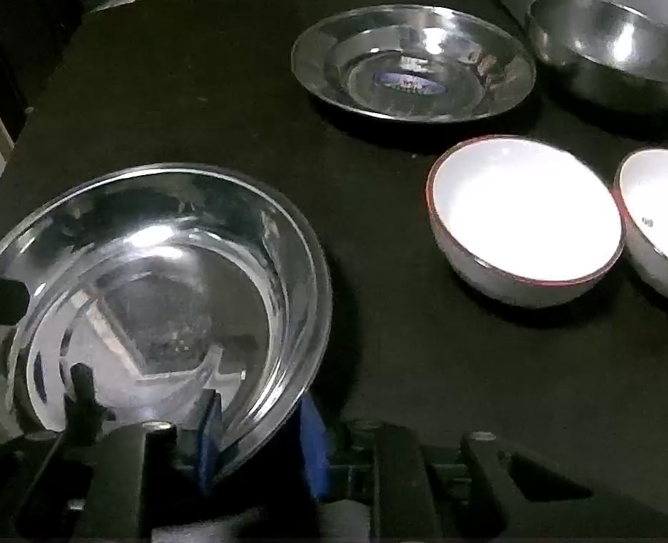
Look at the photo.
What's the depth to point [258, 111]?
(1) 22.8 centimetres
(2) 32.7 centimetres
2
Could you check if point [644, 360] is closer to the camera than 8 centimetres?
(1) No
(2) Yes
1
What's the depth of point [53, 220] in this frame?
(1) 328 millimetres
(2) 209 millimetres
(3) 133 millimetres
2
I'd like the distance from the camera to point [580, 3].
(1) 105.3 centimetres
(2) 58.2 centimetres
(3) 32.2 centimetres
3
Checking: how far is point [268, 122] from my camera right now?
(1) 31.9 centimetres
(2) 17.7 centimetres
1
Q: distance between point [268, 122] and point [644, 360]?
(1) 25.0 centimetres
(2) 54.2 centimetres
1
